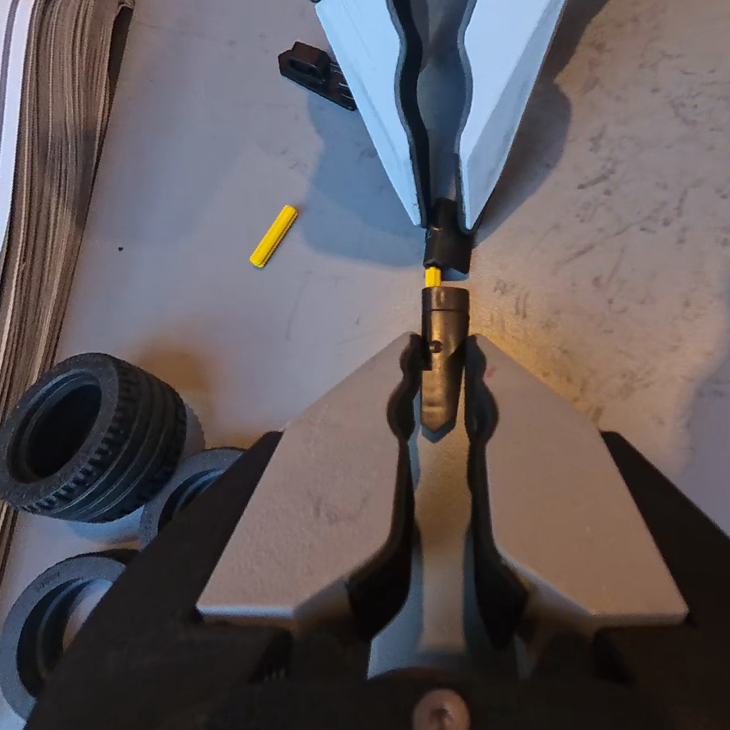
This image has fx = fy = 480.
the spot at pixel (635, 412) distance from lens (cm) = 14
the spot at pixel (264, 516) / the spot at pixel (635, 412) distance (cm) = 11
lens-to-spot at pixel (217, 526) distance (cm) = 8
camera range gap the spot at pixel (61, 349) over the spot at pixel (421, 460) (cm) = 3
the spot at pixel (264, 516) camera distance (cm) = 8
